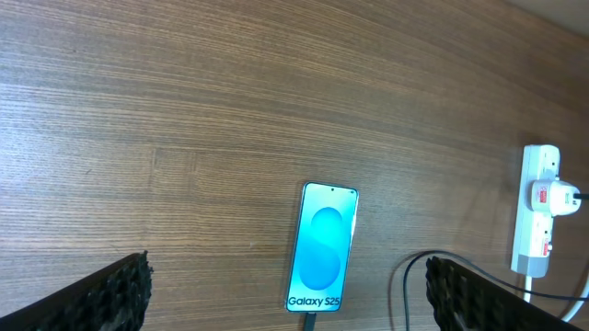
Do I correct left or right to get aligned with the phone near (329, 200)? Pretty sure it's right.
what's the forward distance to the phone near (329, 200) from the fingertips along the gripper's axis Roughly 220 mm.
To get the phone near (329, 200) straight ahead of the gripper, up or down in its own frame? Go down.
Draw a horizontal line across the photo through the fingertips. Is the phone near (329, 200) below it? No.
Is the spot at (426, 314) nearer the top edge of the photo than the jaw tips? No.
